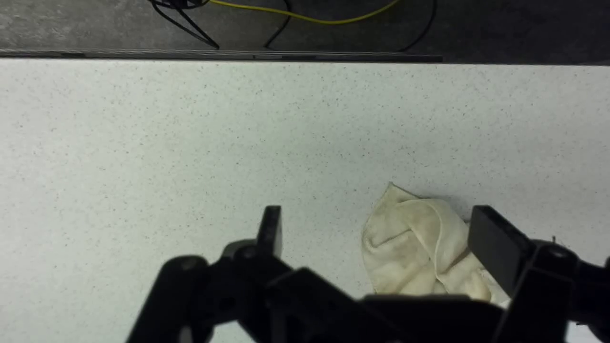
Can you tell me which is farther away, the cloth at [414, 243] or the spot at pixel [92, 81]?
Answer: The cloth at [414, 243].
how far is it the cloth at [414, 243] to the spot at pixel [351, 279]
Answer: 3.8 in.
Along the viewing direction, how far away is the spot at pixel [119, 160]?
Answer: 15.7 in.
